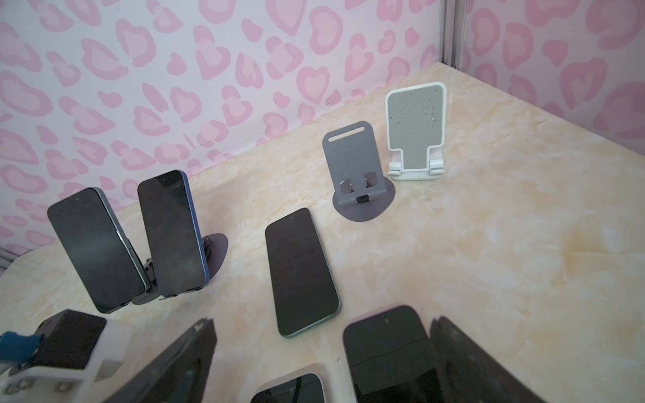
Query: What's the straight distance from point x=313, y=131 over to the purple-edged phone at x=387, y=345?
Result: I get 386 millimeters.
Query: I want the depth gap: how far behind point x=333, y=358 is point x=99, y=52?
Result: Roughly 185 millimeters.
Query: Is point x=143, y=159 nearer the camera than the purple-edged phone at x=387, y=345 is?
Result: no
Query: Point x=333, y=285 — depth?
Result: Close to 242 millimeters.
